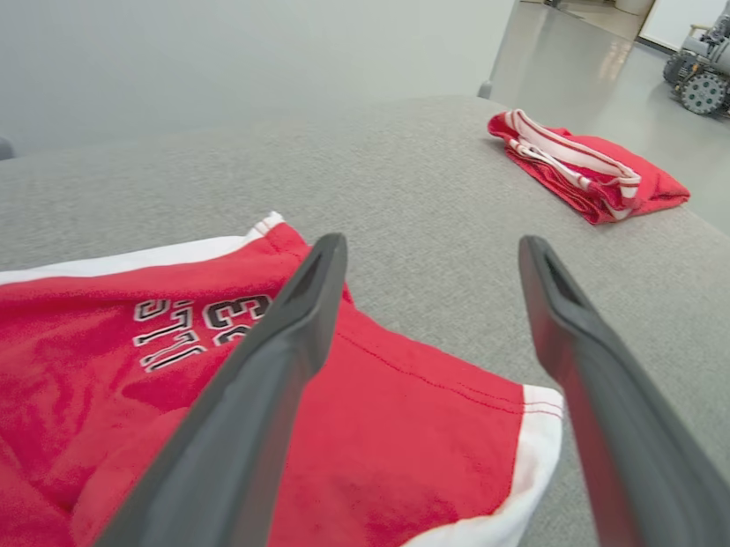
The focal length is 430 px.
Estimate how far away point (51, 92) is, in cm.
51.2
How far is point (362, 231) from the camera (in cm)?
30.0
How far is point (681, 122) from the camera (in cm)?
228.4
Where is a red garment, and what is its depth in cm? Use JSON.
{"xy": [601, 179], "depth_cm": 39.9}
